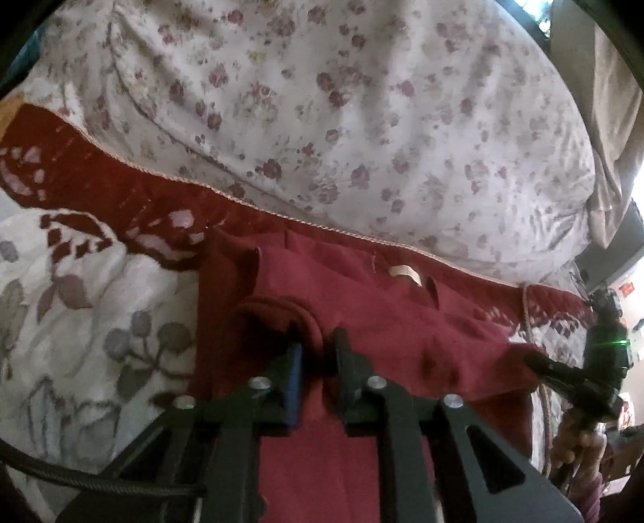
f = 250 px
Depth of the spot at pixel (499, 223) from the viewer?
36.9 cm
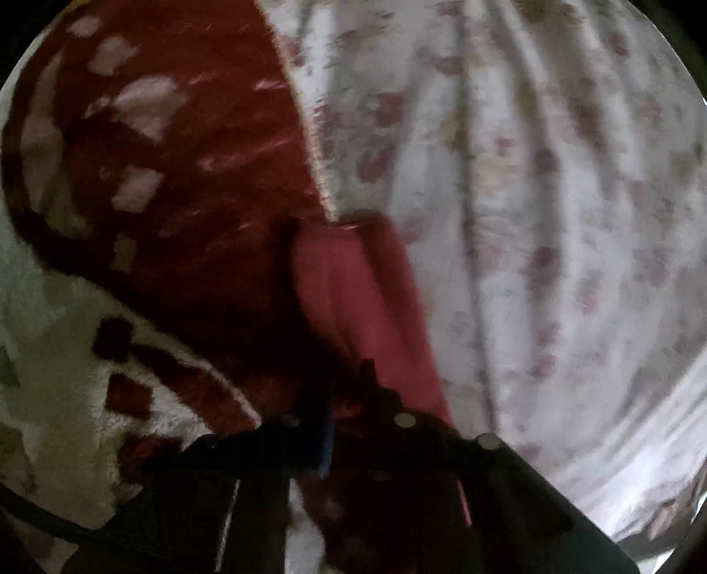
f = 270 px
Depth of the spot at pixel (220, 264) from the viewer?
10.3 cm
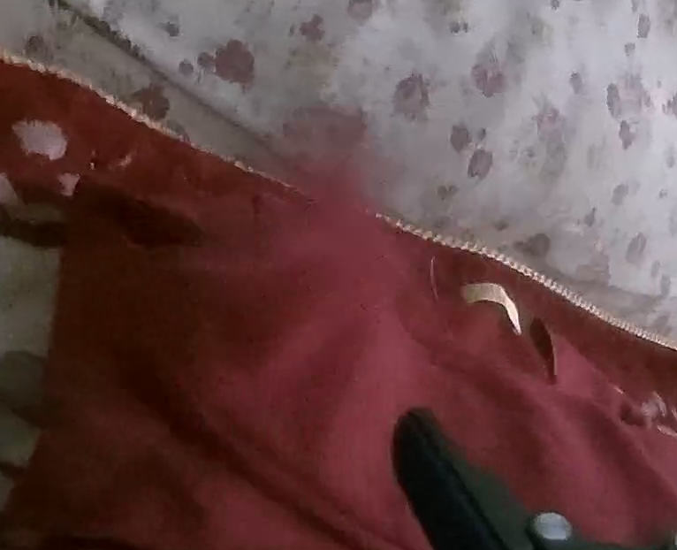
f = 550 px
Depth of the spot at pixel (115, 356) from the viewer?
13.9 cm
